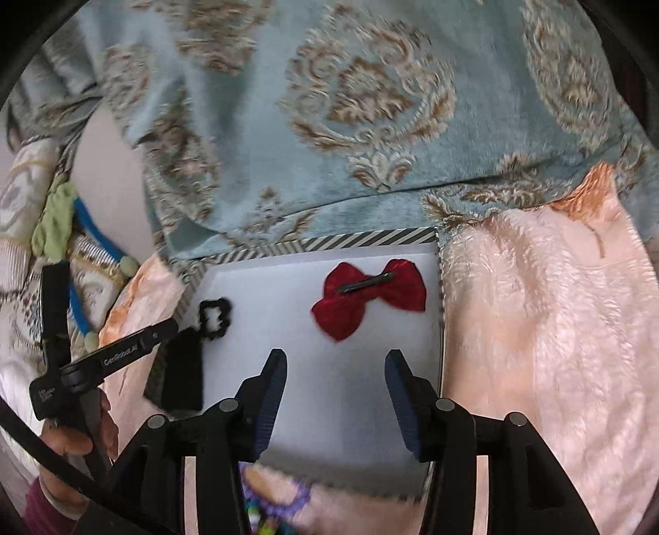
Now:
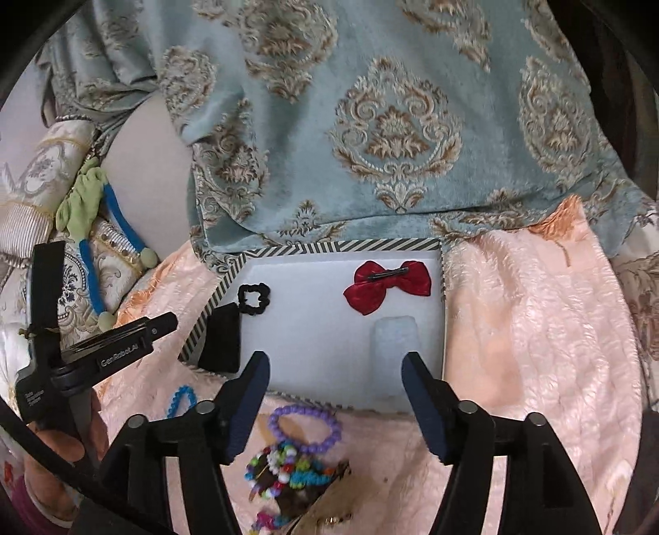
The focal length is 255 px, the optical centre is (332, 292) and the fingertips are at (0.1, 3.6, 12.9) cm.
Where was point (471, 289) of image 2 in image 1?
[482, 300]
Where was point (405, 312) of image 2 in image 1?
[391, 336]
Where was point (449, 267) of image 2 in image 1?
[450, 266]
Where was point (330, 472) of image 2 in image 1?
out of view
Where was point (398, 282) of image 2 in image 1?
[382, 292]
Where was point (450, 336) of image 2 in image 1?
[451, 372]
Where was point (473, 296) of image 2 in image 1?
[484, 309]
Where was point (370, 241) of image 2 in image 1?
[342, 237]
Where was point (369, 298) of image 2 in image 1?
[343, 317]
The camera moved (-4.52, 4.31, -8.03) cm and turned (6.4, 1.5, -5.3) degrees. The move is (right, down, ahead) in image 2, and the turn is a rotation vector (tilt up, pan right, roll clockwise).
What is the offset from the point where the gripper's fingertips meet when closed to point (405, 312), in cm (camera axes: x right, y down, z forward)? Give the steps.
Match in image 1: (391, 336)
Lens distortion: small
Without the rotation = (391, 336) rotated by (-6.4, -1.5, 5.3) degrees = (380, 371)
Disparity in y = 371 - 312 = 59 px
Pixels from centre = 371 - 292 = 79 px
Depth = (focal length * move down - pixels from centre * move ahead) / disparity = (255 * 4.31 - 79 * (-8.03)) / 59 = (1099.05 - (-634.37)) / 59 = 1733.42 / 59 = 29.4 cm
Right of the camera ≈ 8.7 cm
Down from the camera ≈ 2.4 cm
Offset = (right, down, depth) - fingertips = (8.7, 2.4, 29.4) - (0.1, 3.6, 12.9) = (8.6, -1.2, 16.5) cm
Between the fingers? no
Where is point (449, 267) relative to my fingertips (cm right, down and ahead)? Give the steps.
Match in image 1: (450, 266)
Lens distortion: small
Without the rotation = (450, 266) rotated by (-6.4, -1.5, 5.3) degrees = (442, 305)
Disparity in y = 305 - 267 = 38 px
Pixels from centre = 305 - 292 = 13 px
Depth = (focal length * move down - pixels from centre * move ahead) / disparity = (255 * 4.31 - 13 * (-8.03)) / 38 = (1099.05 - (-104.39)) / 38 = 1203.44 / 38 = 31.7 cm
Right of the camera ≈ 15.8 cm
Down from the camera ≈ -3.4 cm
Offset = (right, down, depth) - fingertips = (15.8, -3.4, 31.7) - (0.1, 3.6, 12.9) = (15.7, -7.0, 18.8) cm
Between the fingers? no
